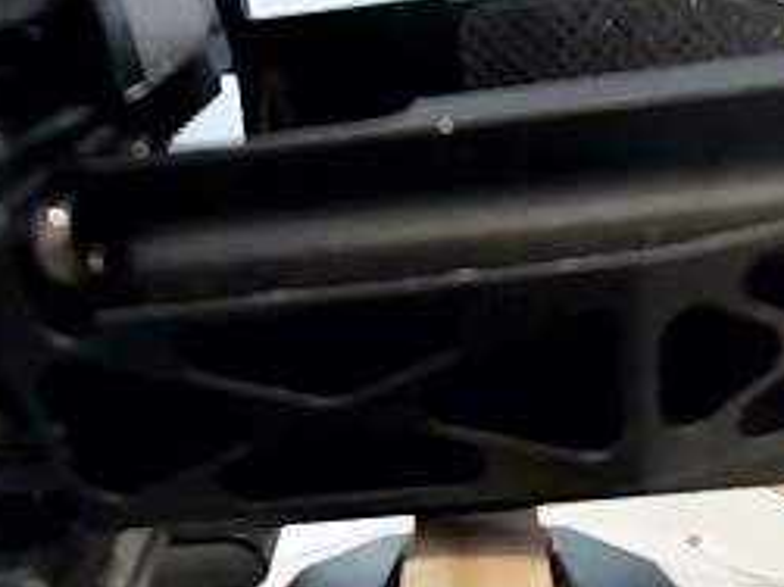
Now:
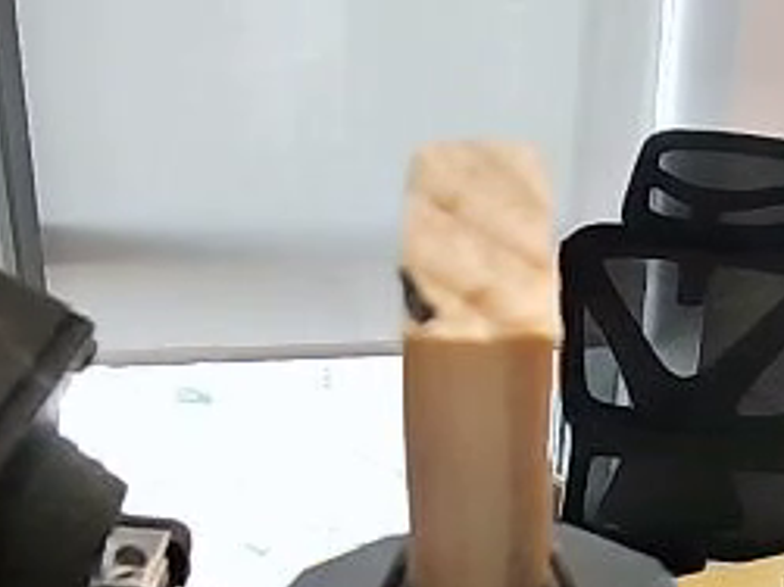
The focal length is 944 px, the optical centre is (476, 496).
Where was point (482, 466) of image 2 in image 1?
moved
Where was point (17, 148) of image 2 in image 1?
hidden
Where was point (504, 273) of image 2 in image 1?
moved
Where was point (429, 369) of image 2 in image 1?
moved
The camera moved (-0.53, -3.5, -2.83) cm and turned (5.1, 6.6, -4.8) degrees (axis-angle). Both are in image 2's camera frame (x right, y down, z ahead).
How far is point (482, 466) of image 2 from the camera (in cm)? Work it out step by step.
In image 1: it moved, so can't triangulate
Depth by eye ≈ 7.8 cm
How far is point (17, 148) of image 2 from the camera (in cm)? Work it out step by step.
In image 1: hidden, so can't triangulate
Depth by eye ≈ 134.1 cm
